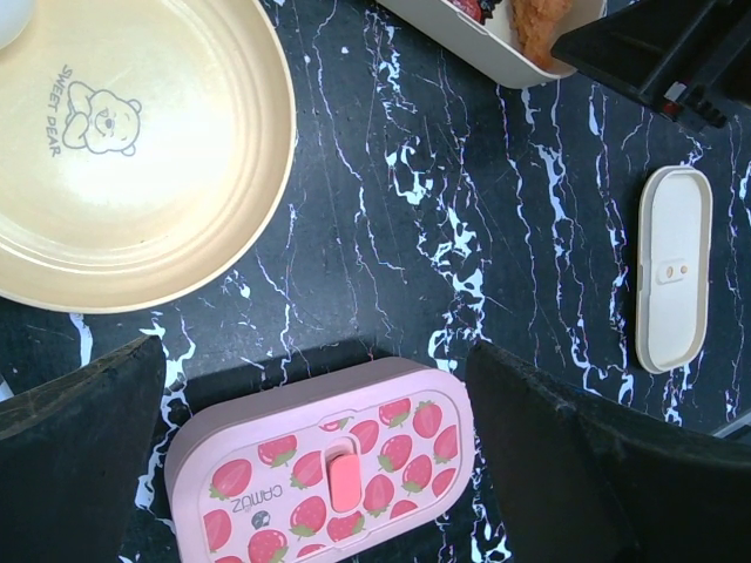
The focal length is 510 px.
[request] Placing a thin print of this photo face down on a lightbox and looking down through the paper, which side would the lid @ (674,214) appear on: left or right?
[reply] left
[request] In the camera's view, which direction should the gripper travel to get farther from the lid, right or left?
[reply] left
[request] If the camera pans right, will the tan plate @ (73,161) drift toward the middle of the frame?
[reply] no
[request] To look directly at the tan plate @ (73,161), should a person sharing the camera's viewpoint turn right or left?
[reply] left
